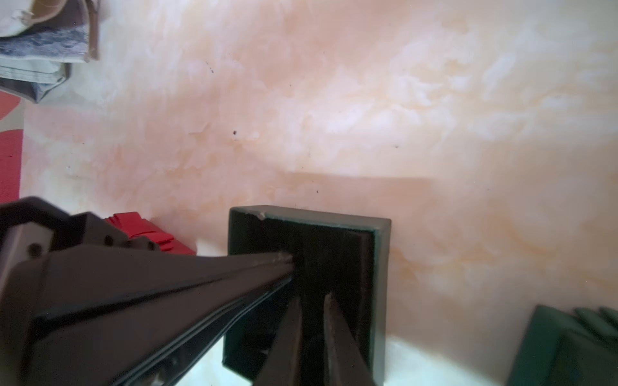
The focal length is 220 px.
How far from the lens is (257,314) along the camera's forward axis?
112 millimetres

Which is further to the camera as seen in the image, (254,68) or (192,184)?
(192,184)

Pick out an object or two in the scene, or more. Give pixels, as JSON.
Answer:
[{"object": "open green box", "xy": [381, 253]}]

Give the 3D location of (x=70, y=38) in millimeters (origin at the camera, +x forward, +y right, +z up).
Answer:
(252, -281, 162)

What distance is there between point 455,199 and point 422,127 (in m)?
0.04

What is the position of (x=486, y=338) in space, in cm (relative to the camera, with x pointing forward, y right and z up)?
(9.3, 7.6, -6.1)

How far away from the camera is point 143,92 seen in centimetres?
21.9

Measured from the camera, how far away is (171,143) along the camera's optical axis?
0.20 m

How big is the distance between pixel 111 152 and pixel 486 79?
0.34 metres

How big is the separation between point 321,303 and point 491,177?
90 millimetres

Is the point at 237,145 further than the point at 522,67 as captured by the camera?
Yes

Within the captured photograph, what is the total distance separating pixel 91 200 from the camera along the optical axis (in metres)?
0.27

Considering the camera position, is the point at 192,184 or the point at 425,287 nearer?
the point at 425,287

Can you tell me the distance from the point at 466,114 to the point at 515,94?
18 mm

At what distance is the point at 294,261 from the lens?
10.1cm

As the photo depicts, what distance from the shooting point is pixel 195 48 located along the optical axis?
7.22 inches

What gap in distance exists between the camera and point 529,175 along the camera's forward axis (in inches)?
3.46

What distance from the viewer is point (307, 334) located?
97mm
